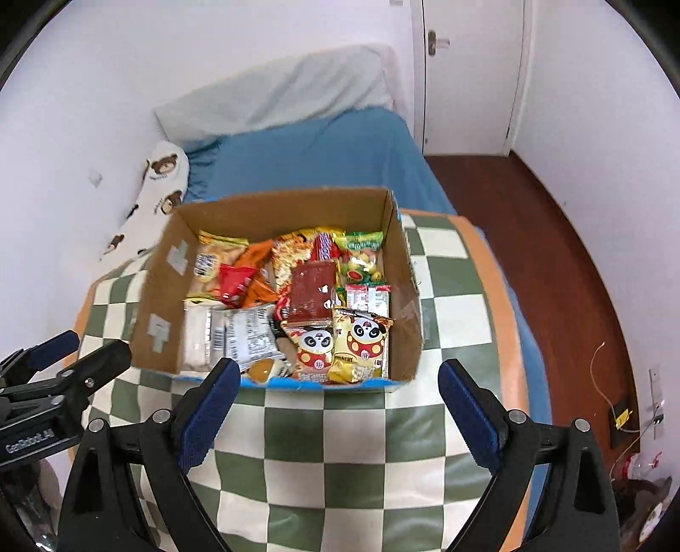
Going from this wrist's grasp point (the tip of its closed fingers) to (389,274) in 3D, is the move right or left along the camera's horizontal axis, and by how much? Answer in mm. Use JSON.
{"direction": "right", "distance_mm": 72}

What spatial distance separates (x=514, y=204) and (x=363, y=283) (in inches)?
68.02

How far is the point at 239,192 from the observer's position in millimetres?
1073

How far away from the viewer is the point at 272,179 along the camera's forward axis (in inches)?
43.26

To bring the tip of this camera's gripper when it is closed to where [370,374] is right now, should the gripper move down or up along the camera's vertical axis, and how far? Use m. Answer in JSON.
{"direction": "down", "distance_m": 0.064}

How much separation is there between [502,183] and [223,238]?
1.966 m

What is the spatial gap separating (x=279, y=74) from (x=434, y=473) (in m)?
1.718

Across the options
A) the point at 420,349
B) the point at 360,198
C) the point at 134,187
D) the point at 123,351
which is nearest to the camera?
the point at 123,351

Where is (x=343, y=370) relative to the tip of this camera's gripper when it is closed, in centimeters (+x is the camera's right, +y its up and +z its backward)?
(0.7, -5.6, -14.1)

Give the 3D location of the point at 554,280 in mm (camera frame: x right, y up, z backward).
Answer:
(1320, 22, -1181)

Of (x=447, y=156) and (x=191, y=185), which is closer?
(x=191, y=185)

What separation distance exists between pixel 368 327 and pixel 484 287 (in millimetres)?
206

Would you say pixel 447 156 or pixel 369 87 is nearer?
pixel 369 87

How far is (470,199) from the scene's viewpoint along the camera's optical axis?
1521mm

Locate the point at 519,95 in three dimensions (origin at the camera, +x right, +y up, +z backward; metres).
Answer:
(1.329, 1.359, -1.175)

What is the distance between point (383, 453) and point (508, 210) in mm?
1758

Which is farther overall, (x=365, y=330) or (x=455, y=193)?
(x=455, y=193)

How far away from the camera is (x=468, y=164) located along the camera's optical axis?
1696 mm

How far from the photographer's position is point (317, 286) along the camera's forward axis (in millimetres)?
335

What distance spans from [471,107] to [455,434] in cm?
201.8

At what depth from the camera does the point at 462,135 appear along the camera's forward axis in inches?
64.04

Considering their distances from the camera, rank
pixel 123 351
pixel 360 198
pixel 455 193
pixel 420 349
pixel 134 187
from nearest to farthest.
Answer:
pixel 123 351 → pixel 420 349 → pixel 360 198 → pixel 134 187 → pixel 455 193

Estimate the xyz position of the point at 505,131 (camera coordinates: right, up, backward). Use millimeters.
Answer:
(1352, 1212, -1518)

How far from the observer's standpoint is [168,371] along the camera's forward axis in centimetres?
31.1

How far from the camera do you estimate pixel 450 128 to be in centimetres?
159.0

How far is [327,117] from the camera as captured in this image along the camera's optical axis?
1337 millimetres

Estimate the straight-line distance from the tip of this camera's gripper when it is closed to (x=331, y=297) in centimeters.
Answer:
19.6
